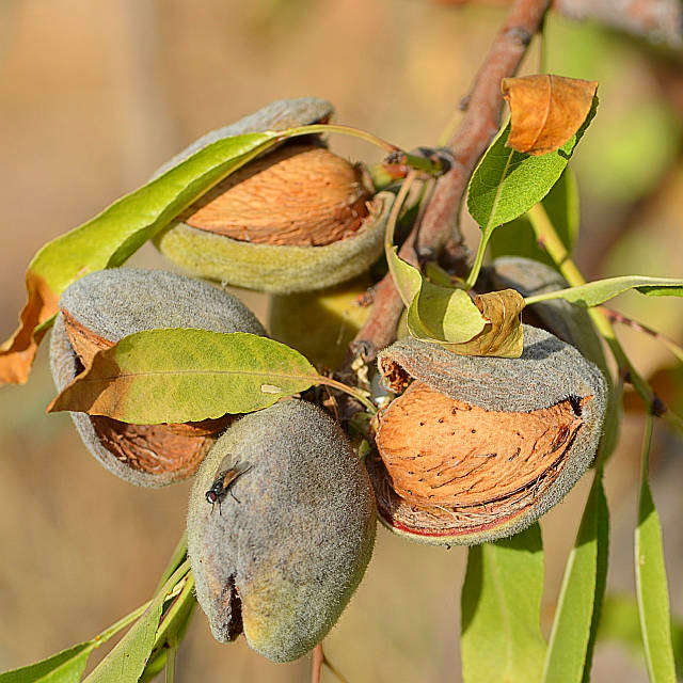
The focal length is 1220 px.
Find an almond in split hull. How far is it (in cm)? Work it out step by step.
Pixel: (481, 437)
Opposite edges: (375, 490), (603, 379)
Size in pixels = √((603 - 375)² + (490 - 379)²) = 254 px
Physical size ≈ 3.9 cm
Depth = focal length · physical size / size in pixels = 1220 · 3.9 / 254 = 18.7 cm
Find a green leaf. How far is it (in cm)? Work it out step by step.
Pixel: (187, 376)
Opposite edges: (52, 401), (313, 367)
Size in pixels = √((313 - 52)² + (401 - 367)²) = 263 px
Physical size ≈ 4.0 cm
Depth = focal length · physical size / size in pixels = 1220 · 4.0 / 263 = 18.6 cm
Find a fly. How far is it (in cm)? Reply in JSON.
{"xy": [225, 483], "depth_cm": 17.5}
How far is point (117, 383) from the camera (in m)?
0.18
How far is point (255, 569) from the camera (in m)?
0.17
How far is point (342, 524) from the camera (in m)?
0.18
